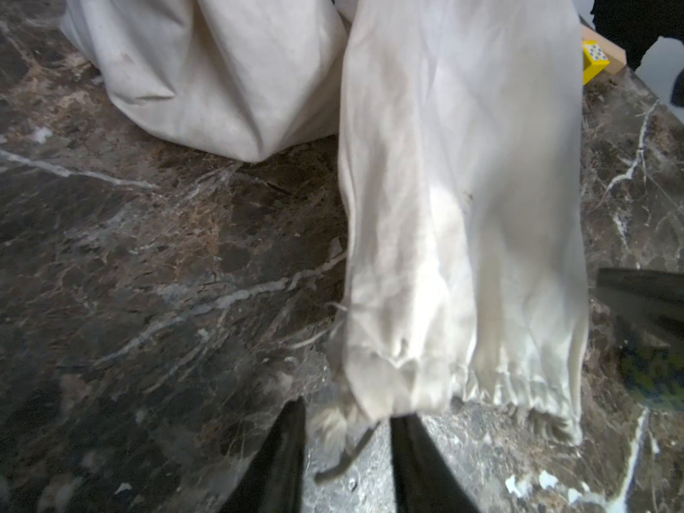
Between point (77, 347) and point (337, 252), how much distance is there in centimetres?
13.3

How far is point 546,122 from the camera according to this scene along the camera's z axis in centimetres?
14.4

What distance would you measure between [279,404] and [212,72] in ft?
0.473

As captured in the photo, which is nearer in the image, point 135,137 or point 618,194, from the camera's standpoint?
point 135,137

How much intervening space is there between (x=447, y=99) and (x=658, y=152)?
1.125 feet

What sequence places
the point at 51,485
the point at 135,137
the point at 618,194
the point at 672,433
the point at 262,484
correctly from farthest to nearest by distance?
the point at 618,194 → the point at 672,433 → the point at 135,137 → the point at 51,485 → the point at 262,484

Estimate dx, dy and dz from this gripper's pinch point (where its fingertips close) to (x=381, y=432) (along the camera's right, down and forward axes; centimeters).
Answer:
(2.0, 4.1, 6.0)

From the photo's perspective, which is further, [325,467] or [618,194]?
[618,194]

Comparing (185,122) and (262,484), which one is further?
(185,122)

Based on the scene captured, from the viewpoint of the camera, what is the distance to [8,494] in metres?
0.116

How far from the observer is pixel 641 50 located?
391 mm

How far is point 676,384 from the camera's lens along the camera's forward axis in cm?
18.2

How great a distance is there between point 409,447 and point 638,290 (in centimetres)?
8.3

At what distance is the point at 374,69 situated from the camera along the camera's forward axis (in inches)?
3.48

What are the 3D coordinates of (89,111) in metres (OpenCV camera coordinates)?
(-0.145, -0.078, 0.166)

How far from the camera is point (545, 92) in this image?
0.145 m

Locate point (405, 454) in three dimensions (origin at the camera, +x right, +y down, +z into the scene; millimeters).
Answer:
(16, 48, 75)

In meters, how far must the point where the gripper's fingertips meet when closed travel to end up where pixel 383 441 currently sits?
0.076

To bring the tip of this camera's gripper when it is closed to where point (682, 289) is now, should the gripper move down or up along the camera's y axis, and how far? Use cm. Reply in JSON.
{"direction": "up", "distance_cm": 3.9}

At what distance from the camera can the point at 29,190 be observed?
0.483ft

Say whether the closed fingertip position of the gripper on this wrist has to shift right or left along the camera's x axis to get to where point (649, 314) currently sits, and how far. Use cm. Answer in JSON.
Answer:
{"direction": "right", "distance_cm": 9.7}

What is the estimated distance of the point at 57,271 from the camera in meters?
0.141

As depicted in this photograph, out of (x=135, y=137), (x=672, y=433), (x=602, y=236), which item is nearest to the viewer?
(x=135, y=137)

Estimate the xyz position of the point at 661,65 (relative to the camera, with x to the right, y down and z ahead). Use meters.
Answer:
(0.446, -0.248, 0.384)

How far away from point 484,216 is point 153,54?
156 mm

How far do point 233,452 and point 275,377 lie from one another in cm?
3.5

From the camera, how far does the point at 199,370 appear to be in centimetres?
14.4
